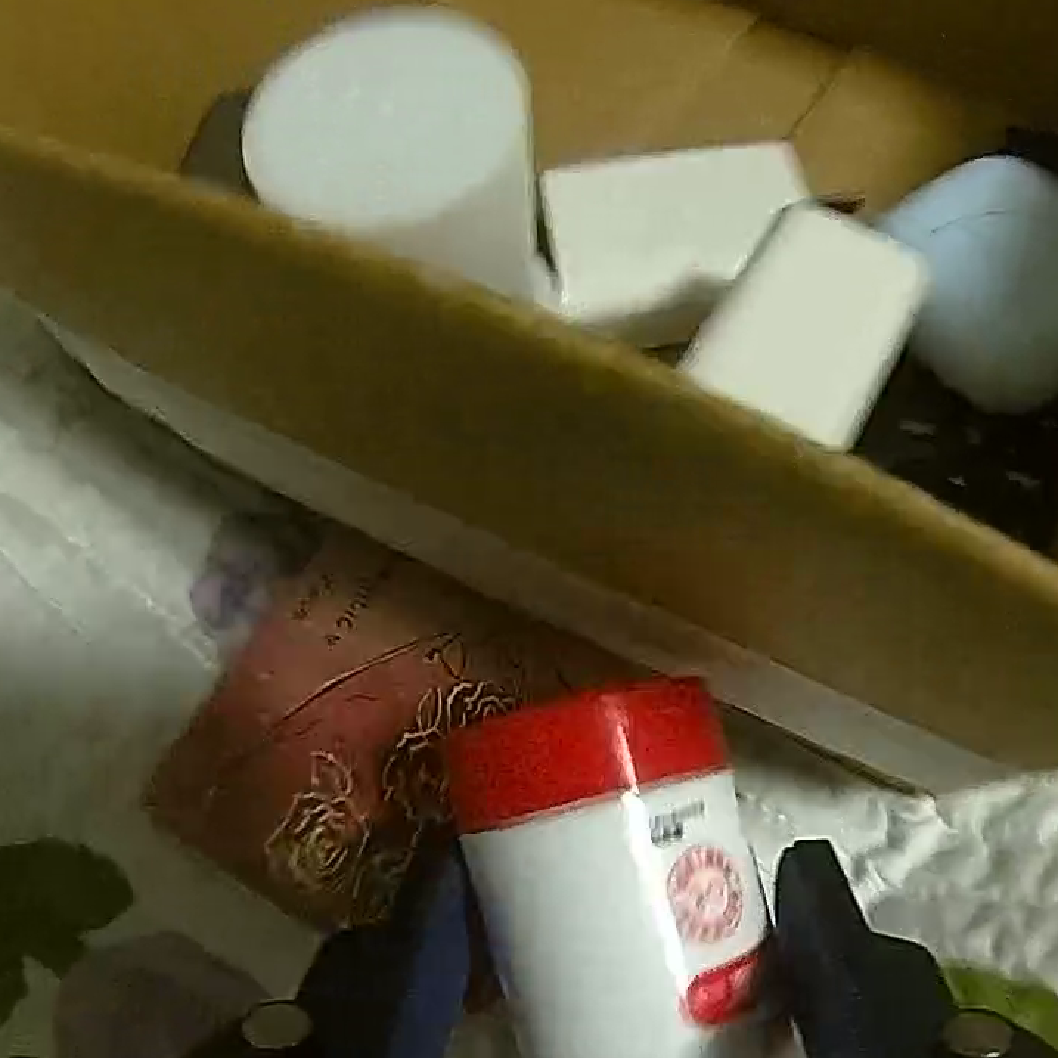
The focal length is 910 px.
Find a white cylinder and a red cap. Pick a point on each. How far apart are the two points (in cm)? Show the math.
White cylinder: pixel (608, 852), depth ≈ 9.8 cm
Red cap: pixel (592, 745), depth ≈ 10.1 cm
Gap in the image plane ≈ 1.2 cm
Depth gap = 10.1 − 9.8 = 0.3 cm
Distance = √(gap in the image plane² + depth gap²) = √(1.2² + 0.3²) = 1.2 cm
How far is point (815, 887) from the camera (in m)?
0.10
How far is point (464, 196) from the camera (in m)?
0.09
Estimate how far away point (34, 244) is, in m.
0.09
